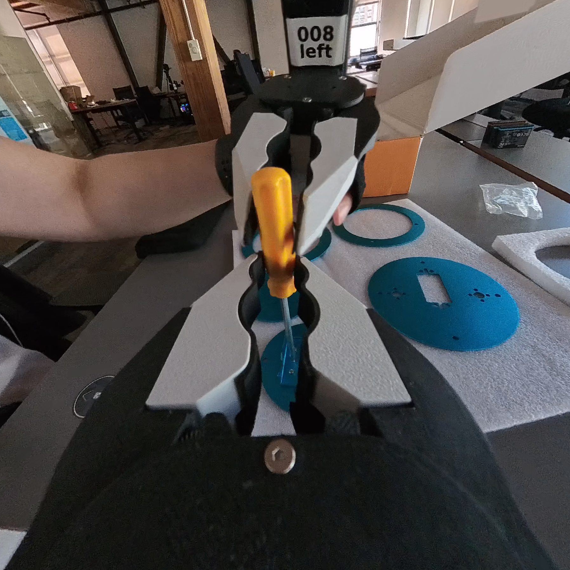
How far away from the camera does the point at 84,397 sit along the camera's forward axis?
20.6 centimetres

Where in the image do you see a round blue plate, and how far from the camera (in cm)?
[276,389], 18.8 cm

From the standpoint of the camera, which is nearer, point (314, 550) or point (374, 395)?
point (314, 550)

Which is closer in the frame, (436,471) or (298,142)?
(436,471)

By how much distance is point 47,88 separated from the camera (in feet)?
7.691

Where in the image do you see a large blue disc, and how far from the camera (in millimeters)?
(441, 304), 230 millimeters

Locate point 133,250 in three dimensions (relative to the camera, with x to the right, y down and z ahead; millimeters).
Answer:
(-1158, -272, 1943)

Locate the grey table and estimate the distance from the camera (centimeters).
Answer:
[145,304], 28.5 centimeters

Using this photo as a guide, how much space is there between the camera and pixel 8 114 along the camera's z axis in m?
1.963

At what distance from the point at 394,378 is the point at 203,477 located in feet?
0.168

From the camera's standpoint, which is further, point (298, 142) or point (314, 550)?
point (298, 142)

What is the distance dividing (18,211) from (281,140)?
0.975ft

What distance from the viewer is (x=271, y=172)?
10.4cm

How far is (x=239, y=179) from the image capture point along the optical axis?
132mm

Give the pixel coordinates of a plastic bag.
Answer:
(510,199)

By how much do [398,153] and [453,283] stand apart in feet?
0.766

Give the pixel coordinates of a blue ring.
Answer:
[378,225]

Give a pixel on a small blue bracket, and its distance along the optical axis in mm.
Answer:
[287, 366], 199 mm

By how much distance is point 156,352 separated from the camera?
78mm

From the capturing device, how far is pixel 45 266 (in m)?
1.931

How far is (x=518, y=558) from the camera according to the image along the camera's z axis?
0.042m

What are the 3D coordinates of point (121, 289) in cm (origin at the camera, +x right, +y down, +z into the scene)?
(-19.9, 0.4, 31.1)

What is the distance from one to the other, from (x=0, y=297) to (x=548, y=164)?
3.447 feet
